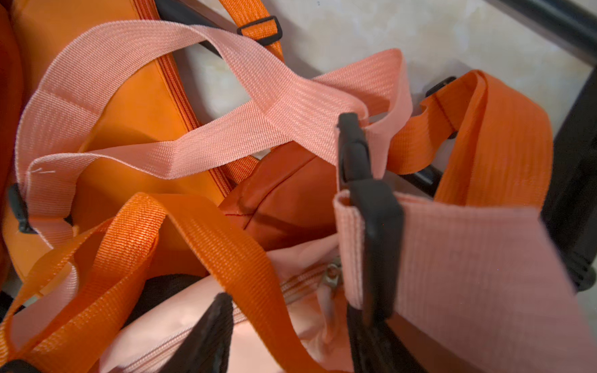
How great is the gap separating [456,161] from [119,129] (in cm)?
25.1

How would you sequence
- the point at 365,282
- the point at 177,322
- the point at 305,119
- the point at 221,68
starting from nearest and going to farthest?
the point at 365,282, the point at 177,322, the point at 305,119, the point at 221,68

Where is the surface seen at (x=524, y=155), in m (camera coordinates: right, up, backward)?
(0.144, 0.019, -0.150)

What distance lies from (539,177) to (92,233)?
0.274 meters

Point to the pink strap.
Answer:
(464, 260)

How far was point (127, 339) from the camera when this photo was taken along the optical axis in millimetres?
119

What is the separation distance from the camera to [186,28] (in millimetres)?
132

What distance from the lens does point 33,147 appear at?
0.130 metres

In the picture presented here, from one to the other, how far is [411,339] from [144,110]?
0.206m

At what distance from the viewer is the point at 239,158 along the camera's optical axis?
0.535 ft

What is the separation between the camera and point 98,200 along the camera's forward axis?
0.165 meters

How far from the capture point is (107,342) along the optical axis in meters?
0.118

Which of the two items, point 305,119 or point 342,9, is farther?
point 342,9

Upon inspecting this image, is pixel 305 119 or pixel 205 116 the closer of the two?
pixel 305 119

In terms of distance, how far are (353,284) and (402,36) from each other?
22.1 cm

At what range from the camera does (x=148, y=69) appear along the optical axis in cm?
16.2

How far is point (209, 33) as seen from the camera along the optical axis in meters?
0.136

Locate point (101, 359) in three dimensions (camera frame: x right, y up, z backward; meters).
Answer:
(-0.103, -0.084, -0.118)
